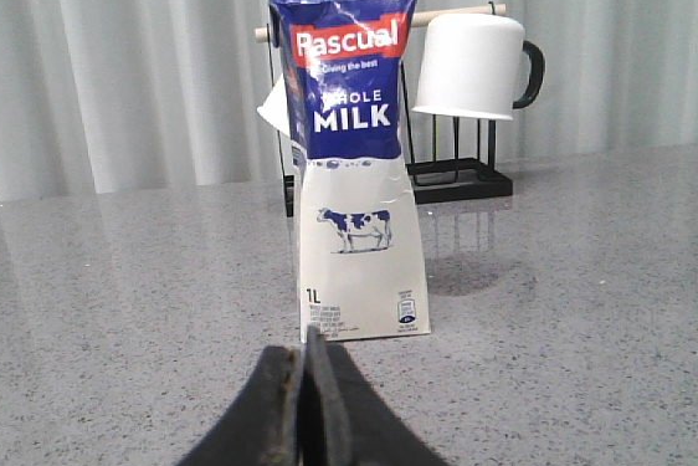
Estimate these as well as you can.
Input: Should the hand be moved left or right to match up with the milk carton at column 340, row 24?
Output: right
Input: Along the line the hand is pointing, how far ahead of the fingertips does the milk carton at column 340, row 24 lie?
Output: 21.2 cm
